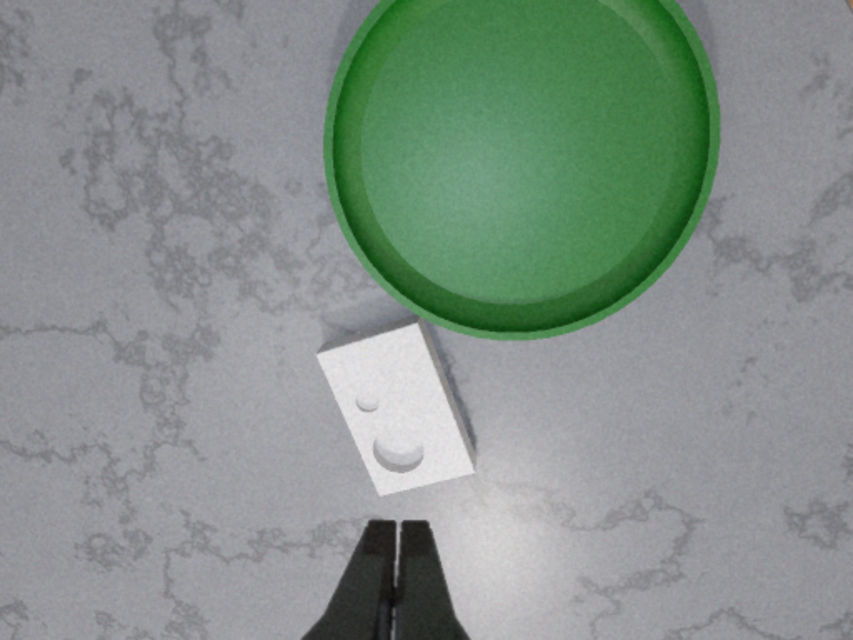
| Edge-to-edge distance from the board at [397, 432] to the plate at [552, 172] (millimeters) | 4 |
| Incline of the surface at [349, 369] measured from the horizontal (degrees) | 0 |
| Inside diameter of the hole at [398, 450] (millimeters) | 27 |
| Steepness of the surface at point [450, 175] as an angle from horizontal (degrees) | 0 |
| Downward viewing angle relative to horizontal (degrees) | 69 |
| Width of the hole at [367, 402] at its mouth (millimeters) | 12 |
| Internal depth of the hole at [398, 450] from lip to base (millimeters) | 8 |
